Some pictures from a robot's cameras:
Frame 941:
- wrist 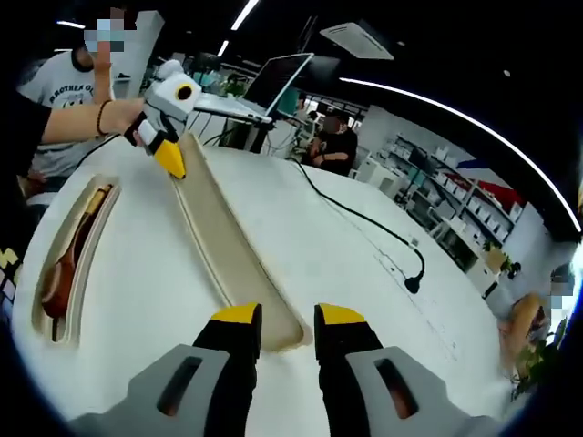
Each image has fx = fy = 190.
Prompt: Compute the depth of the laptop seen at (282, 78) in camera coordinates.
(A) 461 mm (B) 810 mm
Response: (A) 461 mm

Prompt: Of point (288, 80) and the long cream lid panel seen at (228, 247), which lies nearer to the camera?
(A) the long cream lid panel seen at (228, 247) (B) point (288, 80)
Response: (A) the long cream lid panel seen at (228, 247)

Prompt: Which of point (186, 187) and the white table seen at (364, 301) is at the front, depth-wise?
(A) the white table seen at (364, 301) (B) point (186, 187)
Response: (B) point (186, 187)

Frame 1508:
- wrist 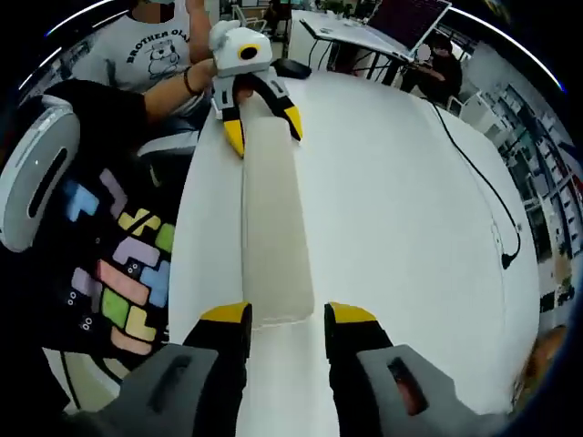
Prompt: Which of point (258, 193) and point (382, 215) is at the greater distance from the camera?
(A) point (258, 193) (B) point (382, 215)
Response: (B) point (382, 215)

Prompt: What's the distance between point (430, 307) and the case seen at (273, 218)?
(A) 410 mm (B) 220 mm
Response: (B) 220 mm

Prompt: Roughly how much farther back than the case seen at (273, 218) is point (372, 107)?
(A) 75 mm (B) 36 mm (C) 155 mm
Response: (C) 155 mm

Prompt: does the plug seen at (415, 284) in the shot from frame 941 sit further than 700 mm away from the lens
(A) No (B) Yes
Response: (A) No

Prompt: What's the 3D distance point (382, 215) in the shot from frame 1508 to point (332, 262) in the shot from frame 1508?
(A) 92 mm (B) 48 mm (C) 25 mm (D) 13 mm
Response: (A) 92 mm

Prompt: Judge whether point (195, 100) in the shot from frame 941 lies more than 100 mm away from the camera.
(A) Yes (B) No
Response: (A) Yes

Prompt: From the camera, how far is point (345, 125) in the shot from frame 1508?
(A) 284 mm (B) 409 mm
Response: (A) 284 mm

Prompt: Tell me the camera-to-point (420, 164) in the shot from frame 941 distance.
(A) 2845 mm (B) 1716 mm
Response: (A) 2845 mm

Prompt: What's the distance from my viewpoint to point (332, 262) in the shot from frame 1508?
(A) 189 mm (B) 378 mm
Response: (A) 189 mm

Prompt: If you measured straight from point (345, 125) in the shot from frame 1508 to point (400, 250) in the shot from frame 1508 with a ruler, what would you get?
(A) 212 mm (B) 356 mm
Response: (A) 212 mm

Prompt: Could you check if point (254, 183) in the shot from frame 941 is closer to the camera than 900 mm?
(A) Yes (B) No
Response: (A) Yes

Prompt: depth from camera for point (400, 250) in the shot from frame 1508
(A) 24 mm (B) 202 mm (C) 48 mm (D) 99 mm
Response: (B) 202 mm

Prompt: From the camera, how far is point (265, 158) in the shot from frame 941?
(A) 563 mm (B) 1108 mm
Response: (A) 563 mm

